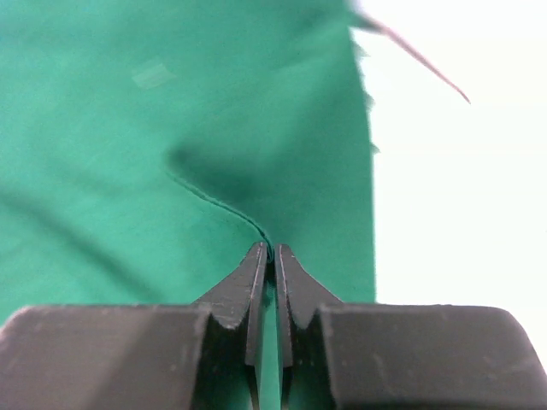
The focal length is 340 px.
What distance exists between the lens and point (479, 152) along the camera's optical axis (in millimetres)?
260

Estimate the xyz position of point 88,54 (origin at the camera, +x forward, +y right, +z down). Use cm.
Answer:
(23.2, -12.8, -10.5)

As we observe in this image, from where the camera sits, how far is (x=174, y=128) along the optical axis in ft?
0.769

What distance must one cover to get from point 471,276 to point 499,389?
0.285m

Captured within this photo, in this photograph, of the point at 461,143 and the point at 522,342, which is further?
the point at 461,143

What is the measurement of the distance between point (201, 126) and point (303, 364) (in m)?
0.205

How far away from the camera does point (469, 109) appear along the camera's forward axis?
0.257 meters

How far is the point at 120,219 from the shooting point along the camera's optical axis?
0.805 feet

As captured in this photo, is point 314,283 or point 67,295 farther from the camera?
point 67,295

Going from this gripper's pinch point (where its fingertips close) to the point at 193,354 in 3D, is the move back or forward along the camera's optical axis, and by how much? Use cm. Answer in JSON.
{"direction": "back", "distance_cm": 11.1}

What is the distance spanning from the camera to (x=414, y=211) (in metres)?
0.263

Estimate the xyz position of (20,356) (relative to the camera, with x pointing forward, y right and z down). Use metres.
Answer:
(0.031, -0.023, 0.014)

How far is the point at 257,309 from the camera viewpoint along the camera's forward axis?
3.64 inches

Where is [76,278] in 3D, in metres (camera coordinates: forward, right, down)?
(0.251, -0.147, 0.056)

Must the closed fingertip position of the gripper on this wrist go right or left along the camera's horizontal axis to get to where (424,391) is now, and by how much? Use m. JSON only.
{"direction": "right", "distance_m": 0.016}

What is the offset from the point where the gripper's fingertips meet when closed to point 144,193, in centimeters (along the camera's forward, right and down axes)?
(9.4, -8.9, -2.6)

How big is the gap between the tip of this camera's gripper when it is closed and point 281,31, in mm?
155

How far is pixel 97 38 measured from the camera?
0.230m

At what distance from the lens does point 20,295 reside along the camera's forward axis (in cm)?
24.7

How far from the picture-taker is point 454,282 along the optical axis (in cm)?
27.0

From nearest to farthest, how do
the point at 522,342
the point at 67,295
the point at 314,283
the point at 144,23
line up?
the point at 522,342
the point at 314,283
the point at 144,23
the point at 67,295

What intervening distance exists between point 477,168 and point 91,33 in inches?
11.84

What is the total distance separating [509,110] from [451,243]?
0.367 ft

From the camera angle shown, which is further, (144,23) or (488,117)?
(488,117)

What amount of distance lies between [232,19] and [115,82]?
0.304 feet

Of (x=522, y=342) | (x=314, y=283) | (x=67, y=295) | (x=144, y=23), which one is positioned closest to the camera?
(x=522, y=342)

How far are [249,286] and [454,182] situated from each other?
0.230 m
